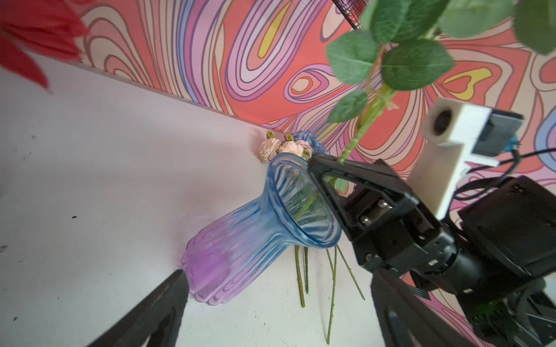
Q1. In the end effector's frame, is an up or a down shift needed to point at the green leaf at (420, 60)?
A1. up

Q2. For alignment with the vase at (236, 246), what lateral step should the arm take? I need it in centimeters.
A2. 4.7 cm left

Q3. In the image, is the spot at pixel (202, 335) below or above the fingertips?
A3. below

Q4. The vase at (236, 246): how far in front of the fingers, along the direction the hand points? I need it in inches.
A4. 3.9 in

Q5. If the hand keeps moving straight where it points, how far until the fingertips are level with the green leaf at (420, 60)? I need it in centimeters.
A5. 7.4 cm

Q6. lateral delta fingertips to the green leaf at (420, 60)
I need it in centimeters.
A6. 8.9 cm right

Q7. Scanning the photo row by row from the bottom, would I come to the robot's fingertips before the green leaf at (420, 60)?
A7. yes

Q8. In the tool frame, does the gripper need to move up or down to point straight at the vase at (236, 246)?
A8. down

